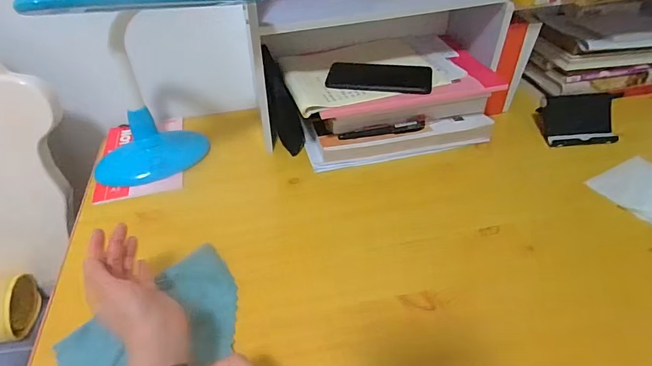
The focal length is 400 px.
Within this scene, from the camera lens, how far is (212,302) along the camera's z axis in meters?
0.47

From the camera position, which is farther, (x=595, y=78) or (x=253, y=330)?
(x=595, y=78)

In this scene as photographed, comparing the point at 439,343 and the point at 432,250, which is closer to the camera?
the point at 439,343

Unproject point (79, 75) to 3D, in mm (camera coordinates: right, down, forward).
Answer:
(-572, -248, 867)

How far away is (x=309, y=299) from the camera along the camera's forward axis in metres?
0.49

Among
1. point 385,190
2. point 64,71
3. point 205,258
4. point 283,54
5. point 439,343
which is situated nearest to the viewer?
point 439,343

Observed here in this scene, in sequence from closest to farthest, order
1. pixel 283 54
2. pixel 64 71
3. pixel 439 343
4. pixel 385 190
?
pixel 439 343, pixel 385 190, pixel 283 54, pixel 64 71

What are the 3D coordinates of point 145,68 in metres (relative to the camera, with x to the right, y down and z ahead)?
(-0.336, -0.213, 0.708)

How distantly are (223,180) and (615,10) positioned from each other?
78.5 centimetres

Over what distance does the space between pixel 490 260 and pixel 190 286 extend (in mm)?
370

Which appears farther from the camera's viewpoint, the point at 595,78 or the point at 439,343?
the point at 595,78

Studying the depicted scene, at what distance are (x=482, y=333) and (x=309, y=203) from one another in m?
0.27

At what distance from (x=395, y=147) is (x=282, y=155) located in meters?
0.19

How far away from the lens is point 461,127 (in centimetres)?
69.2

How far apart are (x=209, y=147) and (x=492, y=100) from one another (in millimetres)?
516

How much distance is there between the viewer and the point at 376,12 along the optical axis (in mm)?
654

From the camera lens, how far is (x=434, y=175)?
65.6 centimetres

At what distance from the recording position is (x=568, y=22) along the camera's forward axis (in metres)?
0.82

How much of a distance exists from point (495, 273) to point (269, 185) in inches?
13.01

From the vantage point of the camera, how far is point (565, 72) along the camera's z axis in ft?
2.42

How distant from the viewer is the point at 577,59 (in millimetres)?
711

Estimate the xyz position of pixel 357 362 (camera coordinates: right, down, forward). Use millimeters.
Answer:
(30, 187, 443)

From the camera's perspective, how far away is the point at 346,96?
0.62 meters
